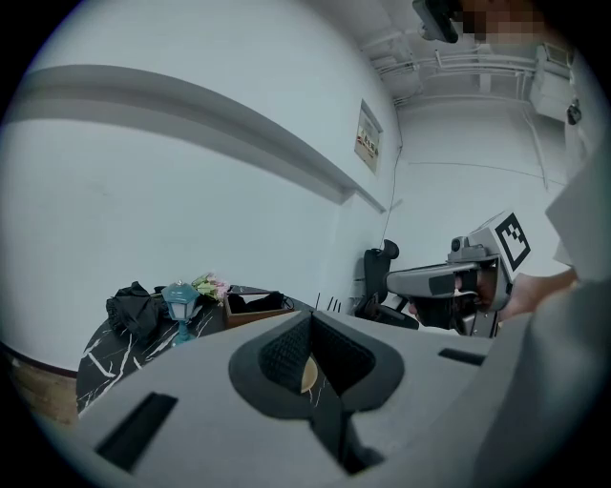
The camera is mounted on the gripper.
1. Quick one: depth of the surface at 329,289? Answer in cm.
122
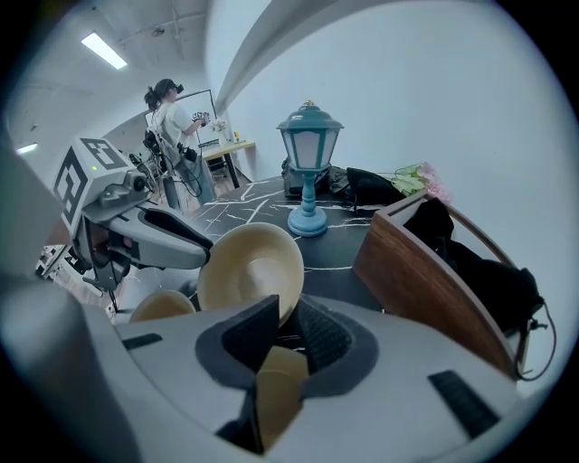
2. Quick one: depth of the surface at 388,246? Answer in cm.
11
